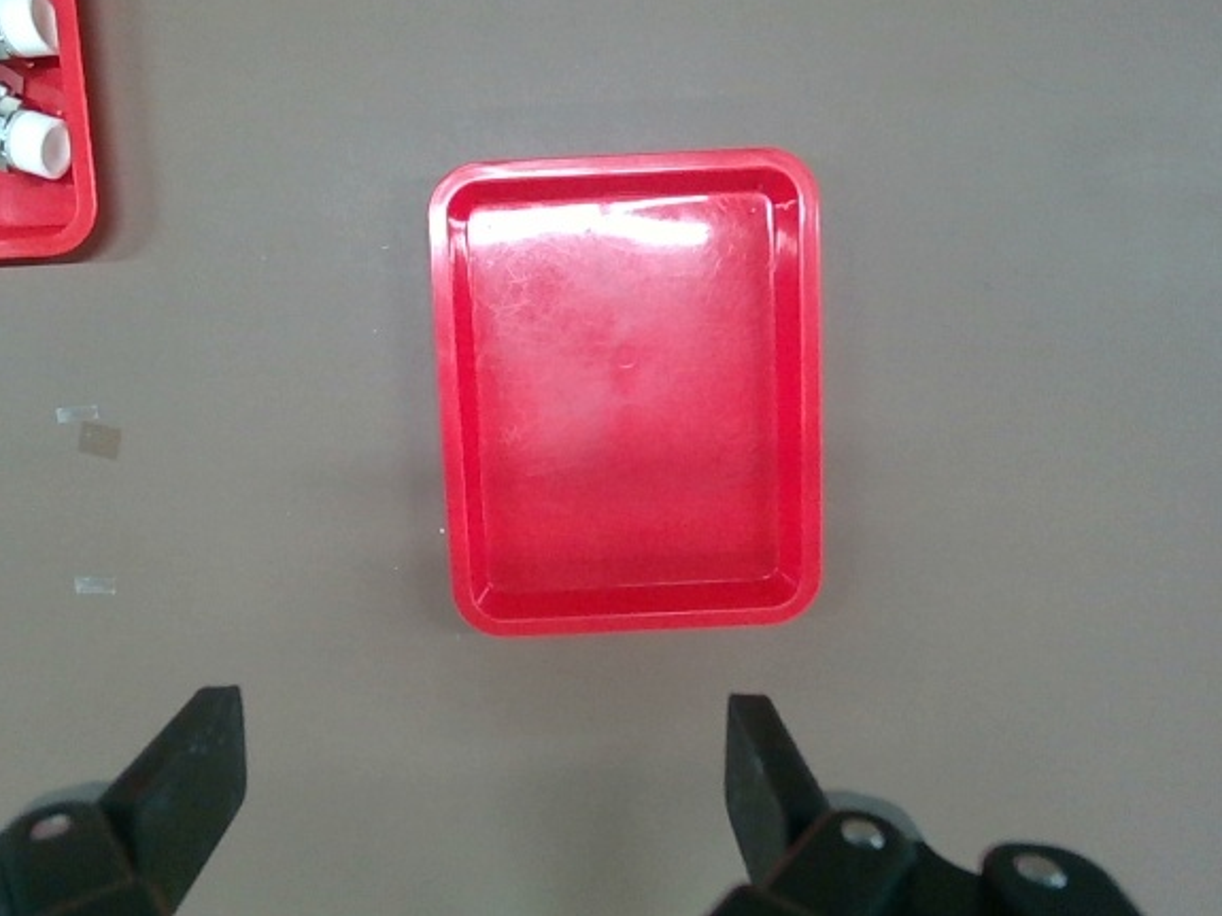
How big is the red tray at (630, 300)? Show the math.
Real size ≈ 32.7 cm
Edges: (620, 158), (643, 627)
Size in pixels = √((643 − 620)² + (627 − 158)²) = 470 px
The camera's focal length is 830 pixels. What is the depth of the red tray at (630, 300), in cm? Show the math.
Distance from the camera = focal length × real size / size in pixels = 830 × 32.7 / 470 = 57.7 cm
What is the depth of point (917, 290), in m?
0.588
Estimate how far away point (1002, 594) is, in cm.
61.6
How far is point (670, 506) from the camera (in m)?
0.608
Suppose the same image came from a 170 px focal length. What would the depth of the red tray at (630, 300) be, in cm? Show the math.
Distance from the camera = focal length × real size / size in pixels = 170 × 32.7 / 470 = 11.8 cm
